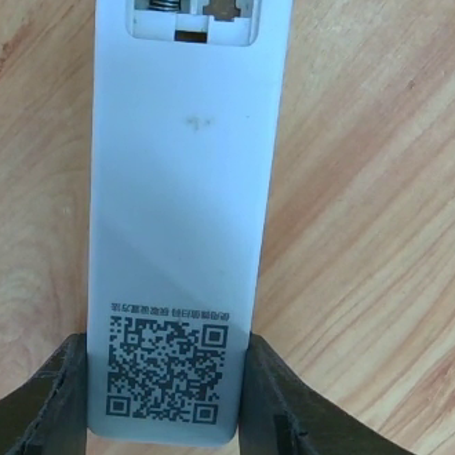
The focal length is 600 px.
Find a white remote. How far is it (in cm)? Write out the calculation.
Location: (179, 188)
Edges: (91, 188), (267, 193)
Apparent size = sqrt((267 - 91)**2 + (193 - 188)**2) = 176 px
Physical size ~ 3.4 cm
Depth = focal length * physical size / apparent size = 600 * 3.4 / 176 = 11.6 cm
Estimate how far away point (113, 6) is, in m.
0.103
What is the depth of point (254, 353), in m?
0.128
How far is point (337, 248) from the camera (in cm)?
14.4
